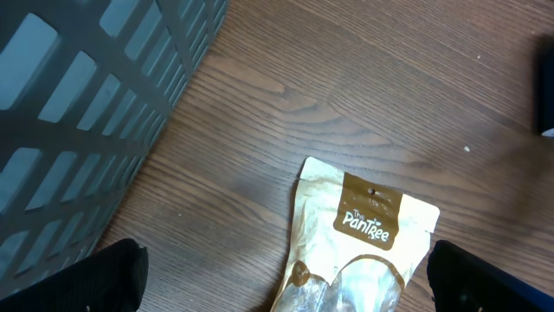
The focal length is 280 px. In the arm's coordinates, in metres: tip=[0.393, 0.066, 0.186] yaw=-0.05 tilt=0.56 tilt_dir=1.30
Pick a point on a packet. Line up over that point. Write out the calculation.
Packet: pixel (364, 225)
Spot straight below the gripper: (251, 206)
Error right in the image ≈ 0.111 m
Error up in the image ≈ -0.017 m
Image right, in the arm's axes = (cos(yaw), sin(yaw)) = (cos(-0.05), sin(-0.05)) = (0.999, -0.050)
Image up, in the arm's axes = (-sin(yaw), cos(yaw)) = (0.050, 0.999)
Move = error right · image right + error up · image up = 0.111 · (0.999, -0.050) + (-0.017) · (0.050, 0.999) = (0.110, -0.023) m
Goal = tip + move = (0.393, 0.066) + (0.110, -0.023) = (0.503, 0.043) m
Distance to move = √(0.110² + (-0.023)²) = 0.112 m
Lined up to begin with (within 0.02 m)? 0.112 ≥ 0.02, so no
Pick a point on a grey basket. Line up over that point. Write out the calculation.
Grey basket: pixel (100, 56)
Spot straight below the gripper: (251, 206)
Error right in the image ≈ -0.069 m
Error up in the image ≈ 0.075 m
Image right, in the arm's axes = (cos(yaw), sin(yaw)) = (cos(-0.05), sin(-0.05)) = (0.999, -0.050)
Image up, in the arm's axes = (-sin(yaw), cos(yaw)) = (0.050, 0.999)
Move = error right · image right + error up · image up = -0.069 · (0.999, -0.050) + 0.075 · (0.050, 0.999) = (-0.065, 0.078) m
Goal = tip + move = (0.393, 0.066) + (-0.065, 0.078) = (0.328, 0.144) m
Distance to move = √((-0.065)² + 0.078²) = 0.102 m
Lined up to begin with (within 0.02 m)? 0.102 ≥ 0.02, so no
